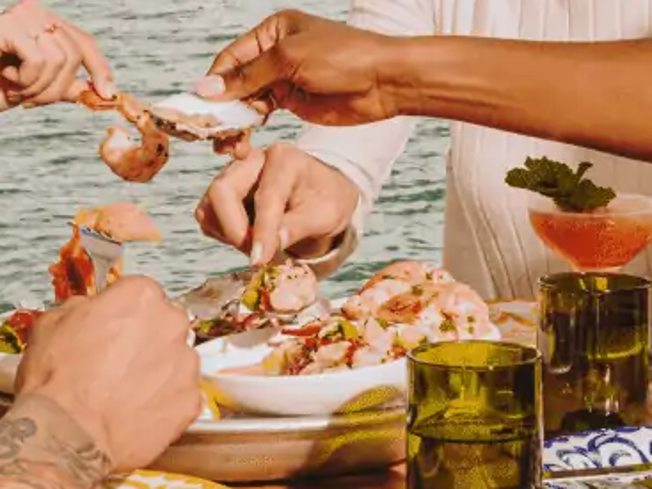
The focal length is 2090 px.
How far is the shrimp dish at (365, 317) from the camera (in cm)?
213.9
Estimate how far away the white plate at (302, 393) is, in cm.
203.9
